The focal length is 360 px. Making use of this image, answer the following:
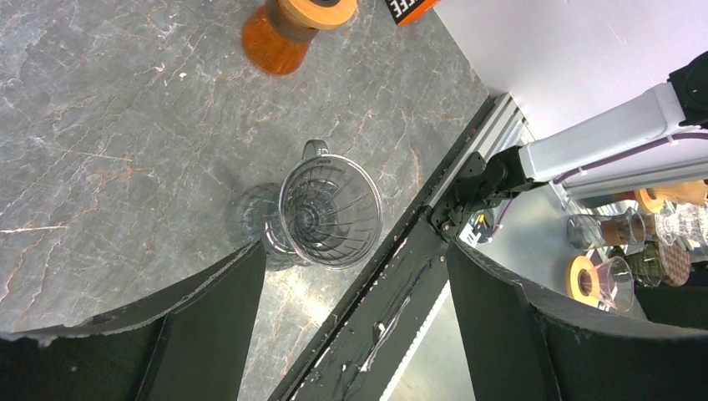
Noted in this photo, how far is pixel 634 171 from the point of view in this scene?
78.1 centimetres

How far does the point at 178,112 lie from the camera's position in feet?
1.410

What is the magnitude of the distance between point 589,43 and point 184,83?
0.691 meters

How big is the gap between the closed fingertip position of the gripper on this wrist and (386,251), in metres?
0.427

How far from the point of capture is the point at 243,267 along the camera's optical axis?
0.119 m

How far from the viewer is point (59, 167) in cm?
36.0

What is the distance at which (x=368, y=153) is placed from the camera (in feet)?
1.886

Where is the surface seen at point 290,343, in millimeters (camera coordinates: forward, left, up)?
(460, 89, -182)

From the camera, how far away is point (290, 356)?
1.500 feet

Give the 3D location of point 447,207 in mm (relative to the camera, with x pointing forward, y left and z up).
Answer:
(640, -156, -11)

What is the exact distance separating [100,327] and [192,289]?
28 mm

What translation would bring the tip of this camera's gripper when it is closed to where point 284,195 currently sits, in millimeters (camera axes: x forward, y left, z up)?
(158, 63, 23)

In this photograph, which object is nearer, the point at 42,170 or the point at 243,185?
the point at 42,170

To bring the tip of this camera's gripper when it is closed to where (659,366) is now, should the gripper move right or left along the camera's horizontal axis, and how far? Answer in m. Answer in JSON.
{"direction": "right", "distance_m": 0.042}

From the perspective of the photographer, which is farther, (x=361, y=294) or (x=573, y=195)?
(x=573, y=195)

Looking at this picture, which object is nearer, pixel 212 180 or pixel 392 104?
pixel 212 180

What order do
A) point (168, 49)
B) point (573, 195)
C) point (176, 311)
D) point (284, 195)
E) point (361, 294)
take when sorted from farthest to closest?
point (573, 195) → point (361, 294) → point (168, 49) → point (284, 195) → point (176, 311)

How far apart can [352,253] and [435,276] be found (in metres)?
0.307

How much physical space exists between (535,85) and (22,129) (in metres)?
0.846

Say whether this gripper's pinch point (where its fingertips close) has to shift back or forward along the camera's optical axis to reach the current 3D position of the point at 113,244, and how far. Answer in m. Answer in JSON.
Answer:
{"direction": "forward", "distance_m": 0.225}

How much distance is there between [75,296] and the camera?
13.82 inches

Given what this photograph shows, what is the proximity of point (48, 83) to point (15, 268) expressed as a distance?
0.186 meters

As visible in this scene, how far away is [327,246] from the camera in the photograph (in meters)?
0.356

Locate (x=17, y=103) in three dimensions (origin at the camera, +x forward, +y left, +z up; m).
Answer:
(0.350, 0.335, 0.096)

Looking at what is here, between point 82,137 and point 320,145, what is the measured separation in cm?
25.5

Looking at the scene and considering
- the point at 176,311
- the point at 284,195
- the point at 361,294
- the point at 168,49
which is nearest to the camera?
the point at 176,311

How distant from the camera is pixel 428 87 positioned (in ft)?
2.225
